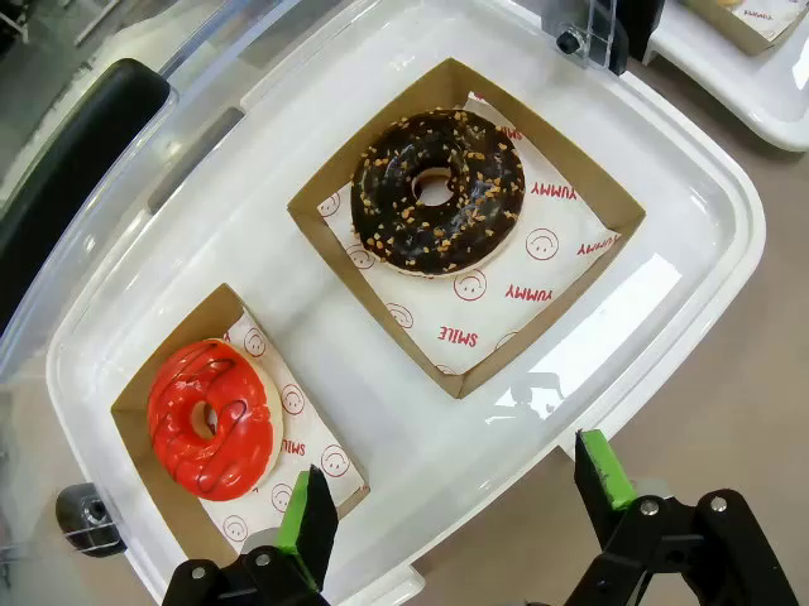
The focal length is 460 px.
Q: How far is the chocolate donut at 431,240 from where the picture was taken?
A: 22.0cm.
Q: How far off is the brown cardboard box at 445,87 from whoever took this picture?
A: 24.6cm.
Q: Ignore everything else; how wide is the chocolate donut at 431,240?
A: 9.1cm.
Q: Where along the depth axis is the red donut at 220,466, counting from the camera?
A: 23.6cm.
